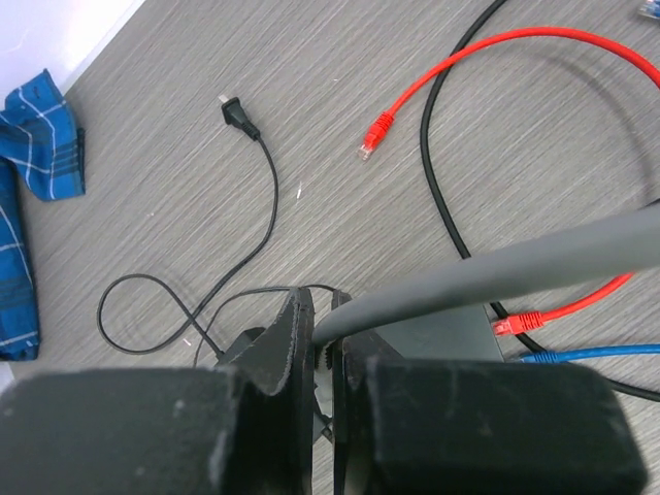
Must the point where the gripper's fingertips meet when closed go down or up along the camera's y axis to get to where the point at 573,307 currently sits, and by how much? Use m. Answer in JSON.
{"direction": "down", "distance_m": 0.022}

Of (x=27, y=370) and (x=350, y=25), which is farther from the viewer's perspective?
(x=27, y=370)

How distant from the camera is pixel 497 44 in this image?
0.33 m

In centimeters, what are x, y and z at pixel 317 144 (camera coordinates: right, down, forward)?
(-1.3, -9.7, 37.6)

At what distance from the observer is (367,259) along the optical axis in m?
0.35

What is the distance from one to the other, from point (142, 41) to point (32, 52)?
0.441 ft

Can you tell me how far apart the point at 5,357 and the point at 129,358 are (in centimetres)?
16.3

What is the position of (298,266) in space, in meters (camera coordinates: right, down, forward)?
(-0.030, 0.015, 0.370)

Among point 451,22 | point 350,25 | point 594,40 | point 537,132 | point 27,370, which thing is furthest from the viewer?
point 27,370

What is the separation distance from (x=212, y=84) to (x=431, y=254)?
29.0 cm

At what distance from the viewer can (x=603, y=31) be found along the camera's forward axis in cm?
30.0

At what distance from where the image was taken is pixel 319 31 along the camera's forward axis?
1.270 ft

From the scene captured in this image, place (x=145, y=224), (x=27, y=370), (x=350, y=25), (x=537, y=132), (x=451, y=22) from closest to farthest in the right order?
(x=537, y=132), (x=451, y=22), (x=350, y=25), (x=145, y=224), (x=27, y=370)

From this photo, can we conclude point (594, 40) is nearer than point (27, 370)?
Yes

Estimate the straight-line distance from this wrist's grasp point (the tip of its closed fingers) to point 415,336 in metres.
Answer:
0.17

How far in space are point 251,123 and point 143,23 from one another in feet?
0.73

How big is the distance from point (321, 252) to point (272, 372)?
0.29 metres

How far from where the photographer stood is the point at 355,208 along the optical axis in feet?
1.17

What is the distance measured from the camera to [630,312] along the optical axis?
27.7 cm

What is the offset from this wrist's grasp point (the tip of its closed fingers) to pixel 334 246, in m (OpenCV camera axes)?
(0.007, -0.021, 0.210)

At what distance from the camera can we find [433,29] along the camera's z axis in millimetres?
347

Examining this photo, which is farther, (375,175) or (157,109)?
(157,109)

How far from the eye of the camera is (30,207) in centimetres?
51.1

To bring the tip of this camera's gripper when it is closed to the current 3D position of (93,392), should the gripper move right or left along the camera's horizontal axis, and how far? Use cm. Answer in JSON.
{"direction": "left", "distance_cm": 1.6}

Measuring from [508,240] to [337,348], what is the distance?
25.8cm

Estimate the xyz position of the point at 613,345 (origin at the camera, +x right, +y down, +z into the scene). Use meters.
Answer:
(0.196, 0.067, 0.279)

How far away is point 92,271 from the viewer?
1.514ft
